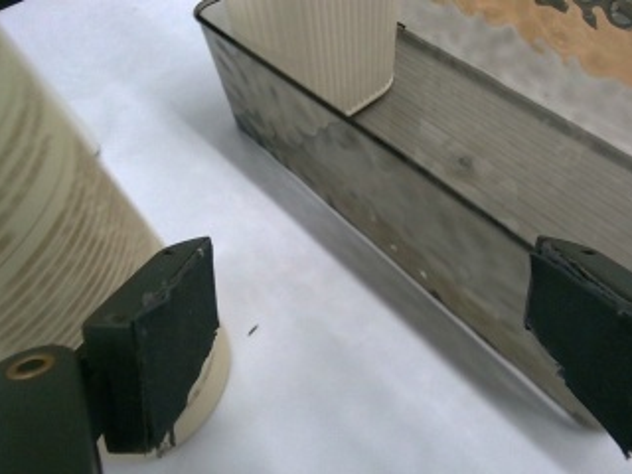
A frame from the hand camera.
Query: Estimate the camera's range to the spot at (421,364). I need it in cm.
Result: ~18.9 centimetres
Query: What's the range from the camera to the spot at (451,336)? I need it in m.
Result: ~0.194 metres
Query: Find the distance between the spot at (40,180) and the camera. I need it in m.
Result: ~0.082 metres
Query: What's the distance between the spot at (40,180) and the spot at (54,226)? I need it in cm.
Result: ~1.0 centimetres
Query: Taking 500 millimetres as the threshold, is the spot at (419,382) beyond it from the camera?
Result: No
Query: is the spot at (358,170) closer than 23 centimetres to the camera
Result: Yes
